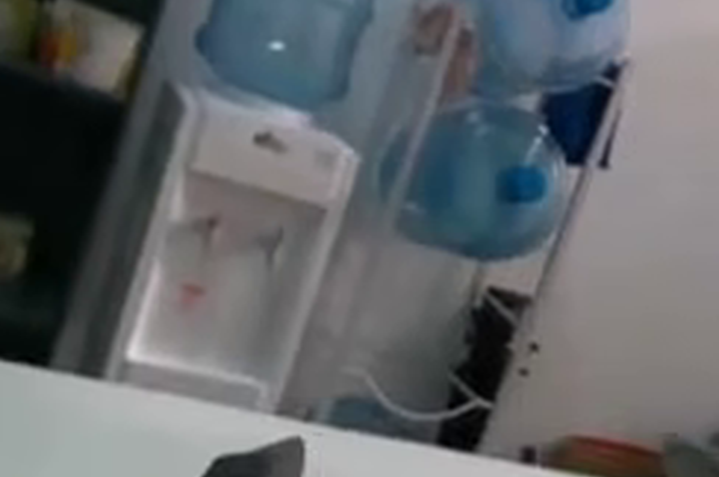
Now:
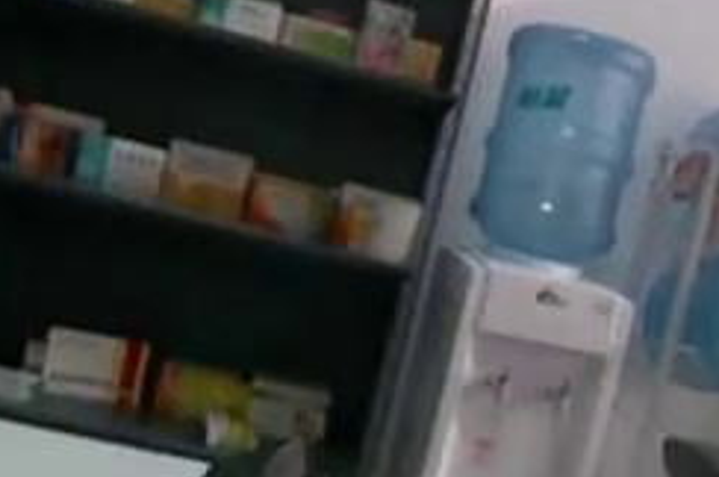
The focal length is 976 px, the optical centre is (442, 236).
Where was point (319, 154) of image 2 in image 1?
out of view
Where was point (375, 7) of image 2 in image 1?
out of view
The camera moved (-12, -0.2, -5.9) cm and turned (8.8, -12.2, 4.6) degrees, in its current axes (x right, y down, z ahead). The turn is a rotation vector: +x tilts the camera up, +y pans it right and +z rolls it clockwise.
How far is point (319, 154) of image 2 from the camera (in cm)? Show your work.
Match in image 1: out of view, so can't triangulate
Estimated depth: about 185.8 cm
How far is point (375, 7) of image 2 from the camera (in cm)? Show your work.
Match in image 1: out of view, so can't triangulate
Estimated depth: about 172.3 cm
